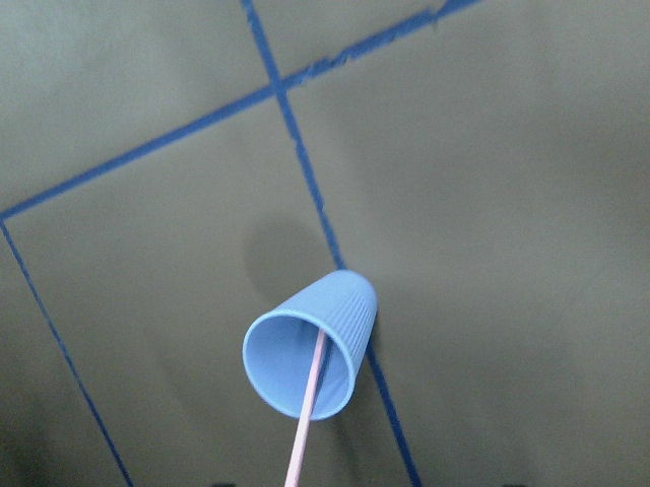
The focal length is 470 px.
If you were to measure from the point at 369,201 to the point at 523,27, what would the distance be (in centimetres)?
14.9

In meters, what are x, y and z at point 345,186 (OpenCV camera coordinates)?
(0.016, -0.042, 0.354)

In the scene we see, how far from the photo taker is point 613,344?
1.068ft

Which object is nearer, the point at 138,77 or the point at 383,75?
the point at 383,75

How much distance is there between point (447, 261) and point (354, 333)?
10.0 centimetres

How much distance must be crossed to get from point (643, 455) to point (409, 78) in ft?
1.063

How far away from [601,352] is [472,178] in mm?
155

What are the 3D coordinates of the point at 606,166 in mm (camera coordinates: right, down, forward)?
(174, -46, 290)

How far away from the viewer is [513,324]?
1.135 feet

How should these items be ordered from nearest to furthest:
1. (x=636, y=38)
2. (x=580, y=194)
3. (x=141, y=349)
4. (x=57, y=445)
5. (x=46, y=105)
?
1. (x=636, y=38)
2. (x=580, y=194)
3. (x=46, y=105)
4. (x=141, y=349)
5. (x=57, y=445)

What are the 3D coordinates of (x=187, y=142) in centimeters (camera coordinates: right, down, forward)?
(-11.4, -8.2, 38.7)

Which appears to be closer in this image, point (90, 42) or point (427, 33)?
point (427, 33)

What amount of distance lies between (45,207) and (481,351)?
0.434 m

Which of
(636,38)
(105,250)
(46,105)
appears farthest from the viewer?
(105,250)

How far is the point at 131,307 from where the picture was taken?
47.9 cm

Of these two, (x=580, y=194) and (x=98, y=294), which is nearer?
(x=580, y=194)

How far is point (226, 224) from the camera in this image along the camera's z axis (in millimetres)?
404

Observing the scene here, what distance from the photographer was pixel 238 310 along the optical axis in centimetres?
43.3

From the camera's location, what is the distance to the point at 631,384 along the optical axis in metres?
0.330

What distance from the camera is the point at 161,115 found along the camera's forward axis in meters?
0.387

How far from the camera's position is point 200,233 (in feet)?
1.368

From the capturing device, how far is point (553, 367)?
34.7 cm

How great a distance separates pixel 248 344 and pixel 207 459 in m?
0.294
